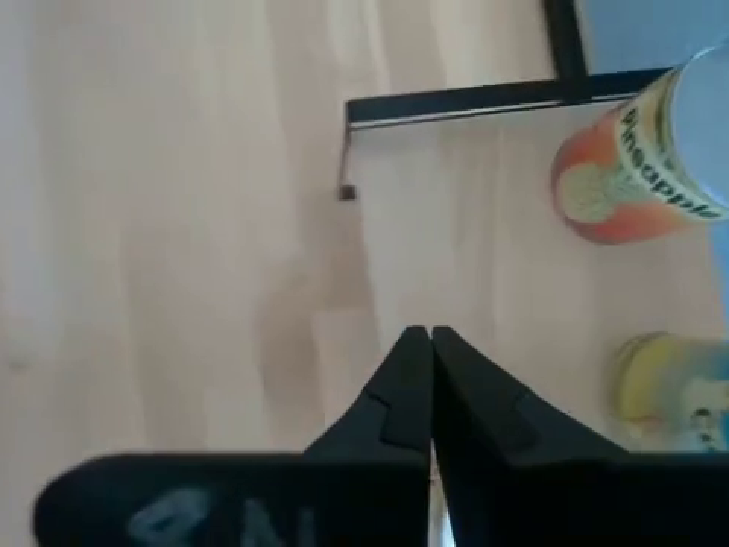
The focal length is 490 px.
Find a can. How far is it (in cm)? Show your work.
Position in the image: (719, 146)
Edges: (681, 67), (714, 220)
Apparent size = sqrt((714 - 681)^2 + (220 - 67)^2) = 157 px
Physical size: about 5.9 cm
Distance from the camera = focal length * physical size / apparent size = 490 * 5.9 / 157 = 18.4 cm
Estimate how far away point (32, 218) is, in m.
0.386
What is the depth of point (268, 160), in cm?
40.5
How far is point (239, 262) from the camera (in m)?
0.398
